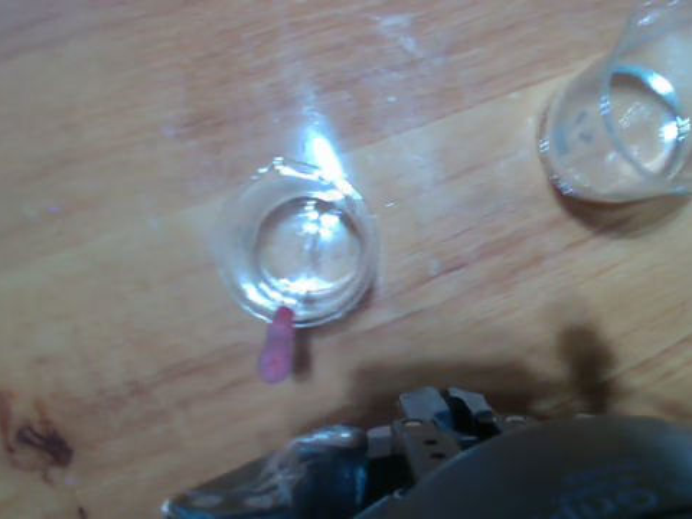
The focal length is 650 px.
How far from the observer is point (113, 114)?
0.373m

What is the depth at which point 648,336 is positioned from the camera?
37.4cm

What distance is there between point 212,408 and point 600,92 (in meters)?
0.258

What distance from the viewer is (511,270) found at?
0.374 metres

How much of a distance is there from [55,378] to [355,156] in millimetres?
215

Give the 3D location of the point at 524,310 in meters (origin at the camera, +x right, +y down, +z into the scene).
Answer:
(0.101, 0.029, 0.374)

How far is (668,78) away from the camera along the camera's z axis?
0.362 m

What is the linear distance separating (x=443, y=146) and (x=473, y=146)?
17 mm

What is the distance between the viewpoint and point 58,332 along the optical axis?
37.2cm

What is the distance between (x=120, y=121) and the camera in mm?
373

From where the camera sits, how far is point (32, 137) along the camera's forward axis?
0.373 metres

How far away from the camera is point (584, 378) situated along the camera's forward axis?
37.3 cm

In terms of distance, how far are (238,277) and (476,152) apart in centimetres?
15.4

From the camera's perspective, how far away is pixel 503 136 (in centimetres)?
37.5

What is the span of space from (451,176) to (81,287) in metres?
0.222

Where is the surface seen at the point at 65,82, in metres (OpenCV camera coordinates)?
(-0.161, -0.102, 0.373)

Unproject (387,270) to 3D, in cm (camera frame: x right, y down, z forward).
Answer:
(2.4, 0.6, 37.4)

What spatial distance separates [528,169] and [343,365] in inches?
6.03
